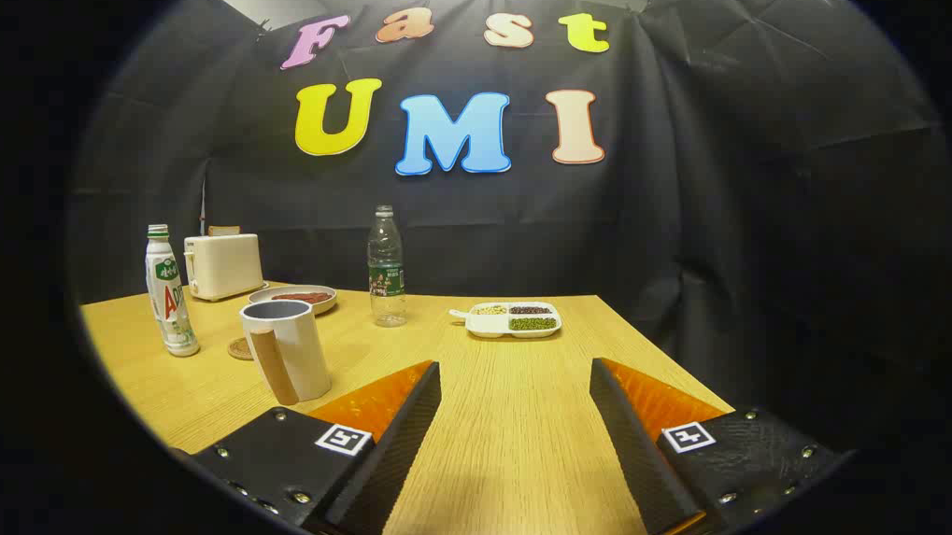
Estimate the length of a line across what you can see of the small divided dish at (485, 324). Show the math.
True size ≈ 14.8 cm
Edge pixels: (464, 320), (561, 318)
Apparent size = sqrt((561 - 464)^2 + (320 - 318)^2) = 97 px
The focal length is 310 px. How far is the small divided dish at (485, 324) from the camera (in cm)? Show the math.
Distance = focal length * true size / apparent size = 310 * 14.8 / 97 = 47.3 cm
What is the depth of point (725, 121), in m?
0.637
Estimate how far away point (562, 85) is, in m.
0.817
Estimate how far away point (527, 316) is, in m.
0.466
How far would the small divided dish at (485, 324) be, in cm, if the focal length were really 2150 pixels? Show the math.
Distance = focal length * true size / apparent size = 2150 * 14.8 / 97 = 328.0 cm
